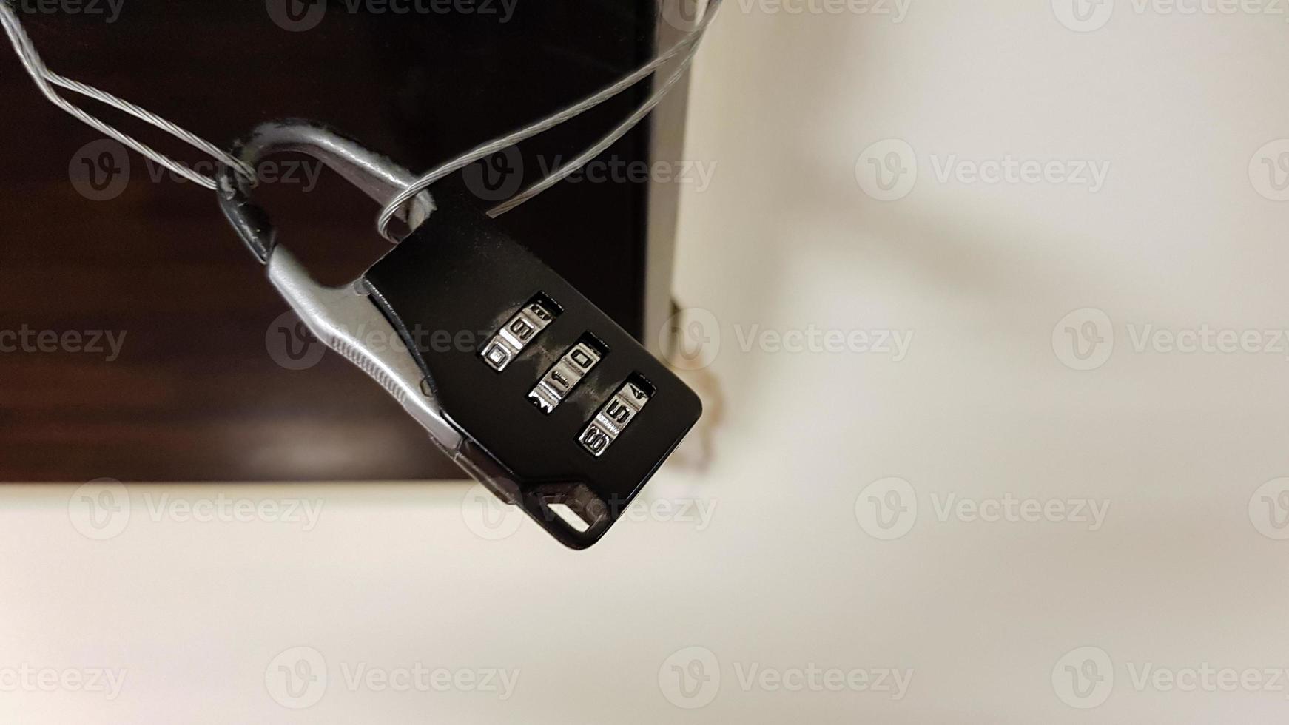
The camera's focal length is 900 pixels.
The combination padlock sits 4.2 in from the camera.
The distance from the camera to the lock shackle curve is 4.5 in.
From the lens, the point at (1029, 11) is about 5.3 in away.
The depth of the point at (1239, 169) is 5.7 in.
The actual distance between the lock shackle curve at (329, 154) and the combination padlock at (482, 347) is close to 1.3 in.
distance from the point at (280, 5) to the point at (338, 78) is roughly 0.4 in
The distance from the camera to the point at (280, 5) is 4.6 in.
